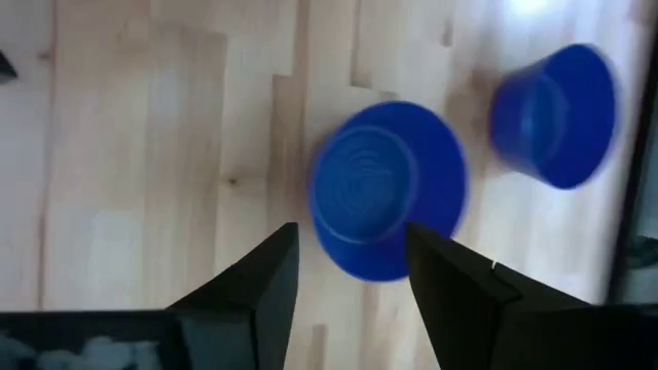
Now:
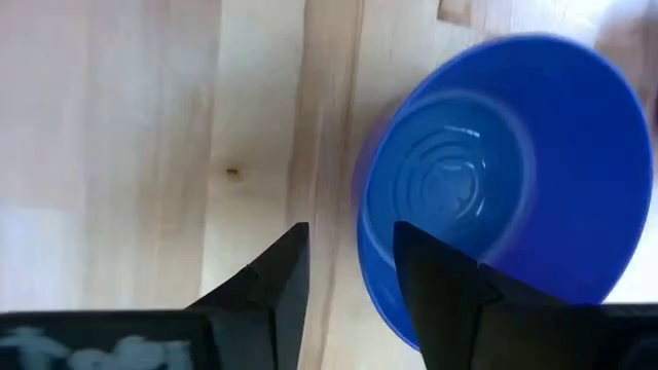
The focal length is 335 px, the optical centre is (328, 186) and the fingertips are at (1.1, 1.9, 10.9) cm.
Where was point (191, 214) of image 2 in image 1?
[208, 211]
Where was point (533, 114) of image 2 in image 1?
[411, 139]
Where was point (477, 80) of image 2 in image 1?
[376, 121]
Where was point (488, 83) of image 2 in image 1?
[383, 122]
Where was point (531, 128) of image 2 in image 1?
[411, 150]
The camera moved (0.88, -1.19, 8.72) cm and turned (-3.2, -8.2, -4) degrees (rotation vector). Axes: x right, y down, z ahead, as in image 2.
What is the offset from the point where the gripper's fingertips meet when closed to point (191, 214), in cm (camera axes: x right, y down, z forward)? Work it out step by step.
Match in image 1: (208, 211)
Lens distortion: small
Without the rotation = (208, 211) rotated by (3.2, 8.2, 4) degrees = (259, 185)
Shift in x = 259 − 191 = 68 px
Pixels from centre = 259 − 328 = -69 px
Depth = (focal length × move right − pixels from centre × move ahead) / shift = (335 × 0.88 − (-69) × 8.72) / 68 = (294.8 − (-601.68)) / 68 = 896.48 / 68 = 13.2 cm
Right of the camera = (x − centre x) × depth / focal length = (191 − 328) × 13.2 / 335 = -5.4 cm
Down from the camera = (y − centre y) × depth / focal length = (214 − 186) × 13.2 / 335 = 1.1 cm
Offset = (right, down, depth) − fingertips = (-5.4, 1.1, 13.2) − (1.1, 1.9, 10.9) = (-6.5, -0.8, 2.3) cm
Would the fingertips close on that exact spot? no
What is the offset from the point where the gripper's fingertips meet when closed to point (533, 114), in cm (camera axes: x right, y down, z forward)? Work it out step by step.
Match in image 1: (411, 139)
Lens distortion: small
Without the rotation = (411, 139) rotated by (3.2, 8.2, 4) degrees = (469, 125)
Shift in x = 469 − 533 = -64 px
Pixels from centre = 469 − 328 = 141 px
Depth = (focal length × move right − pixels from centre × move ahead) / shift = (335 × 0.88 − 141 × 8.72) / (-64) = (294.8 − 1229.52) / (-64) = -934.72 / (-64) = 14.6 cm
Right of the camera = (x − centre x) × depth / focal length = (533 − 328) × 14.6 / 335 = 8.9 cm
Down from the camera = (y − centre y) × depth / focal length = (114 − 186) × 14.6 / 335 = -3.1 cm
Offset = (right, down, depth) − fingertips = (8.9, -3.1, 14.6) − (1.1, 1.9, 10.9) = (7.8, -5.0, 3.7) cm
Would the fingertips close on that exact spot? no
